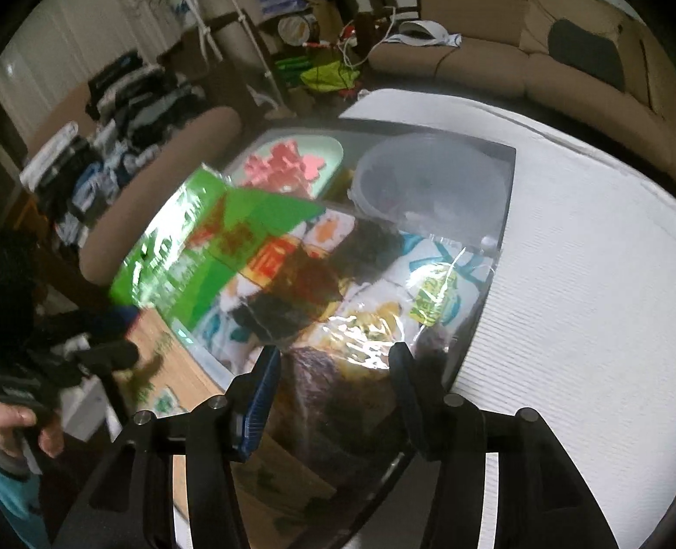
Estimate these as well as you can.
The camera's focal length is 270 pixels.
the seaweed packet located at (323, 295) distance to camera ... 14 cm
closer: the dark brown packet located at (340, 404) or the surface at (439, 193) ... the dark brown packet located at (340, 404)
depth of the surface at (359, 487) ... 8 cm
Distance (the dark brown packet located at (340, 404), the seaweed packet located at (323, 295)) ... 6 cm
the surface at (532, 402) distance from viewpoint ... 16 cm
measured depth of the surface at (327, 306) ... 13 cm
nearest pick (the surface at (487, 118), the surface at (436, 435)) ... the surface at (436, 435)
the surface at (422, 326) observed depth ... 12 cm
